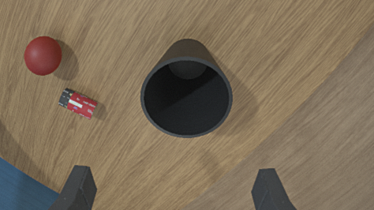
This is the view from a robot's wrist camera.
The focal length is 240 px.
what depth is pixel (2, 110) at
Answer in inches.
Around 12.8 inches.
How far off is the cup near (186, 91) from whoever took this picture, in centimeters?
Around 26.9 centimeters.
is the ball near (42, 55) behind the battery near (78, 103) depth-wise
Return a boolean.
False
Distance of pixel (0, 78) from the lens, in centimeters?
Around 29.5 centimeters.
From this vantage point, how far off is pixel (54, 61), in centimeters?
Around 24.8 centimeters.
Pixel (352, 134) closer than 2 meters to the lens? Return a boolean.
True
